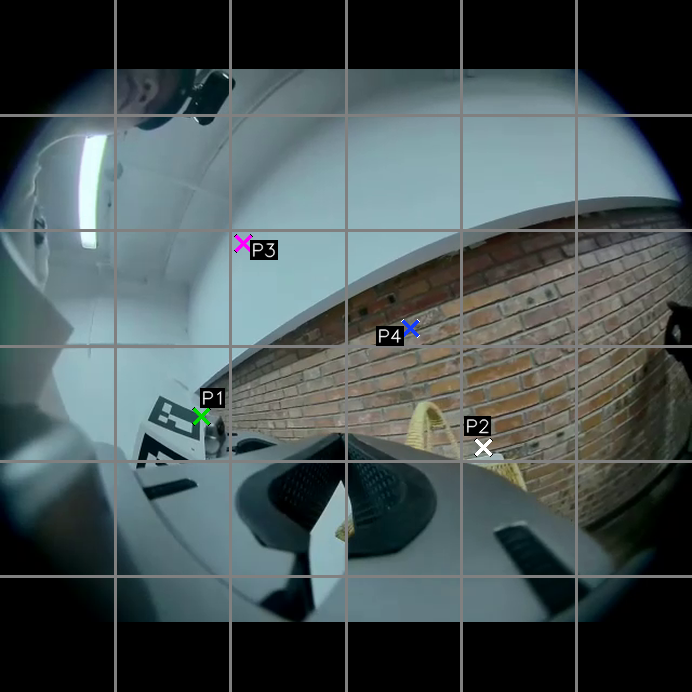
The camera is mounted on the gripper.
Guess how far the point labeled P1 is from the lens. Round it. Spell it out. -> Fifteen centimetres.
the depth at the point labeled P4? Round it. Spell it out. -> Fifty-five centimetres.
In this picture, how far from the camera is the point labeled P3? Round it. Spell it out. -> Ninety-three centimetres.
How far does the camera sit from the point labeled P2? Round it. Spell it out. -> Forty centimetres.
